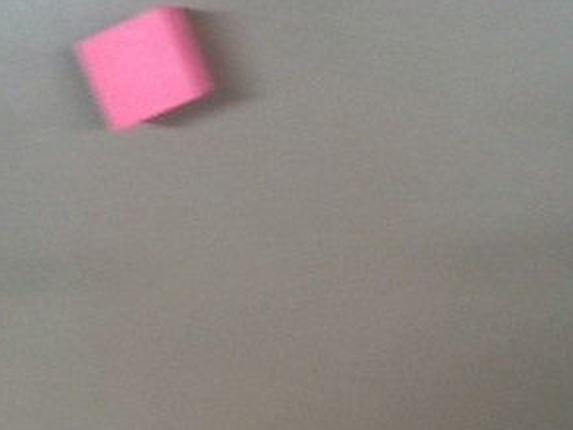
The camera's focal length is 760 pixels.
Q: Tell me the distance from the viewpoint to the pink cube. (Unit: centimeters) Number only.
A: 47.0
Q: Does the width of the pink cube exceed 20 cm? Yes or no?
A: No
